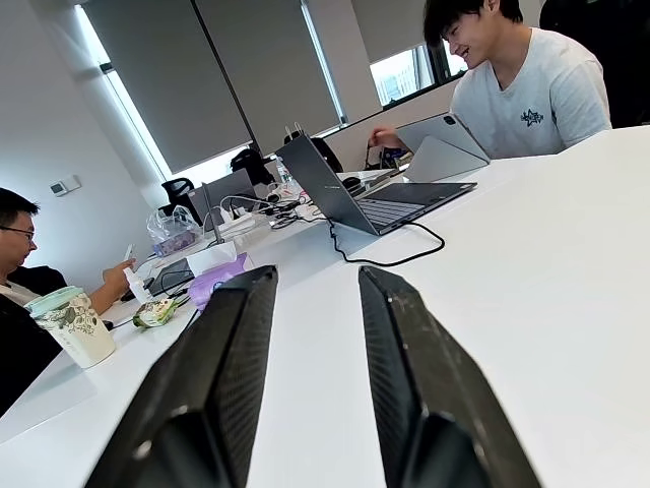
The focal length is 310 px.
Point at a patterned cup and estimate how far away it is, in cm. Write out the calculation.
Position in the image: (68, 328)
Endpoints: (50, 293), (99, 362)
Size in pixels = sqrt((99 - 50)**2 + (362 - 293)**2) = 85 px
Physical size ~ 15.1 cm
Distance = focal length * physical size / size in pixels = 310 * 15.1 / 85 = 55.1 cm
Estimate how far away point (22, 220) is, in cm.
87.3
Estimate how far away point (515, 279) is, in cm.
34.5
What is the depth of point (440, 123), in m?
0.765
